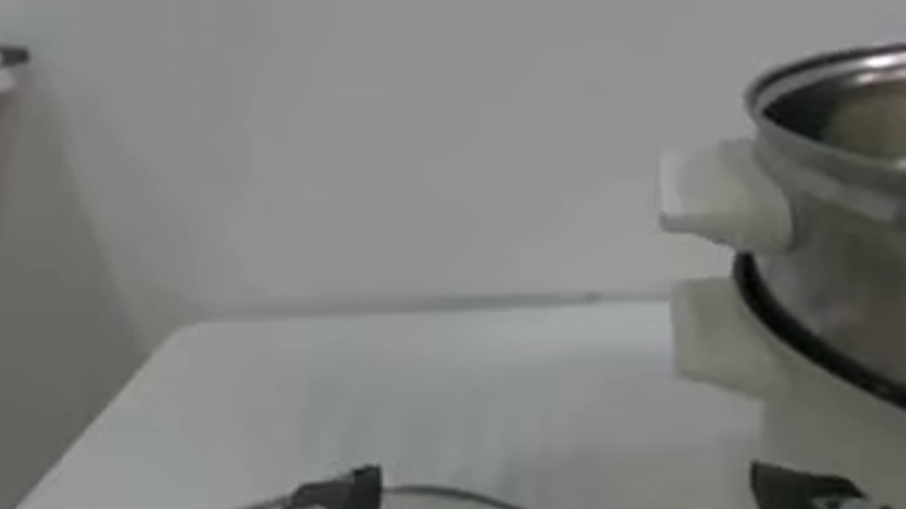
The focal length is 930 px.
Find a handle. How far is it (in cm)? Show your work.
Pixel: (721, 203)
Edges: (659, 196), (786, 196)
Apparent span = 786 - 659 = 127 px
Actual span ≈ 4.6 cm
Distance = focal length · actual span / apparent span = 930 · 4.6 / 127 = 33.7 cm
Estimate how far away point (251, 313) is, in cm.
74.9
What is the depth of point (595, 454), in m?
0.53
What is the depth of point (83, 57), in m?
0.69
